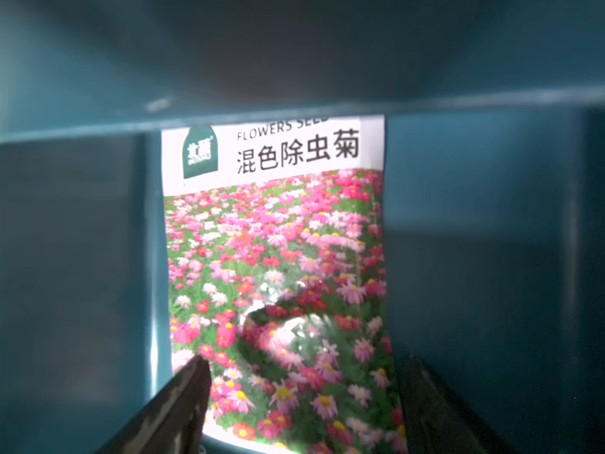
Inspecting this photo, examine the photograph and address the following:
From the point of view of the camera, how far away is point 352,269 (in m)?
0.10

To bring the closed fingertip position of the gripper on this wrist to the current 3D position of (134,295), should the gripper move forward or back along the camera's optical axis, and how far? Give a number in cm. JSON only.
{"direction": "forward", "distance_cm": 2.9}

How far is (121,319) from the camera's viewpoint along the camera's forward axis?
0.391ft

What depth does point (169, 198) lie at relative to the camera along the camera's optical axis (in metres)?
0.13

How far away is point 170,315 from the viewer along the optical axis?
0.382ft

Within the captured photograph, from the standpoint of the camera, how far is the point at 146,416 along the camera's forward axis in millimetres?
69

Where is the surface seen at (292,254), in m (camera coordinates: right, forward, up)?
(-0.004, 0.102, -0.010)

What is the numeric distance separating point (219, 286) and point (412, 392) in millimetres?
82

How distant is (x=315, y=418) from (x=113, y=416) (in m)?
0.10

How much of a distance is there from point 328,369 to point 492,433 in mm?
48

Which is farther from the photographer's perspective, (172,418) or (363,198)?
(363,198)

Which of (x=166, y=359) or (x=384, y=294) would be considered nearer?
(x=384, y=294)

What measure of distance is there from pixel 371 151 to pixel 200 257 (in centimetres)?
8.5

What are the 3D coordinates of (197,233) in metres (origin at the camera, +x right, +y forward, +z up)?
(-0.049, 0.118, -0.003)

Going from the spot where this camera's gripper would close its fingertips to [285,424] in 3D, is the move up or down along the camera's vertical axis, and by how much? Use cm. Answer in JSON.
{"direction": "down", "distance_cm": 1.9}

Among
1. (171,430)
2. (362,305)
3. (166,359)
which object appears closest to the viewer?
(171,430)

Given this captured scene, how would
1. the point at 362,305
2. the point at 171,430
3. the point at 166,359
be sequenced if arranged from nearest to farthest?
the point at 171,430 < the point at 362,305 < the point at 166,359

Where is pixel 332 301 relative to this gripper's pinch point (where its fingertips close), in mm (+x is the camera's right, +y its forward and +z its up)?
(12, 2, 24)

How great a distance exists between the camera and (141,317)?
126 millimetres

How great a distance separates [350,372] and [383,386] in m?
0.01

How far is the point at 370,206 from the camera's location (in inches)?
3.87

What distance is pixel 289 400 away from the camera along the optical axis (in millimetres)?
96

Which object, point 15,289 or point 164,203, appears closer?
point 15,289

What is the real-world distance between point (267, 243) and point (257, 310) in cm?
2.5

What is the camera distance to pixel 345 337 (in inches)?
3.75

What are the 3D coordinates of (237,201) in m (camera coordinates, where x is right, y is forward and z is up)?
(-0.029, 0.113, 0.011)

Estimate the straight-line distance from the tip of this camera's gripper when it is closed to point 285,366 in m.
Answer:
0.006
